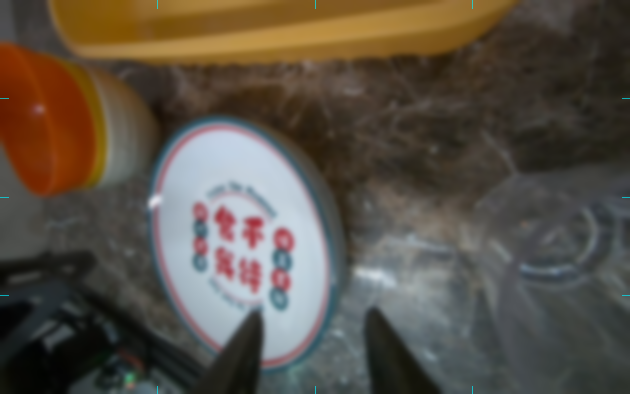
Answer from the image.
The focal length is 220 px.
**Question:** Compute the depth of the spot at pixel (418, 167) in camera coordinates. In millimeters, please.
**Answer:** 151

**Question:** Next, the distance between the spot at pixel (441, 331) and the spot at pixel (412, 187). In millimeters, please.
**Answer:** 100

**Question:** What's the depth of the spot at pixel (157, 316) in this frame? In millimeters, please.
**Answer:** 324

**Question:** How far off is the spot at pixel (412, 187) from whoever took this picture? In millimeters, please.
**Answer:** 154

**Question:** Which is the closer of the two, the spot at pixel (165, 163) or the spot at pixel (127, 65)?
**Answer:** spot at pixel (165, 163)

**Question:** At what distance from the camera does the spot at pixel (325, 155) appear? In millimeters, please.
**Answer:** 179

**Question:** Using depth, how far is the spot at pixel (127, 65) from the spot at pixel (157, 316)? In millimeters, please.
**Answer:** 321

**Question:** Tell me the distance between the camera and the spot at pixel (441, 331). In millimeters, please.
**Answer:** 159

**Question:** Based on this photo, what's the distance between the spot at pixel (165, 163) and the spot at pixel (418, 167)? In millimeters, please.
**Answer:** 216

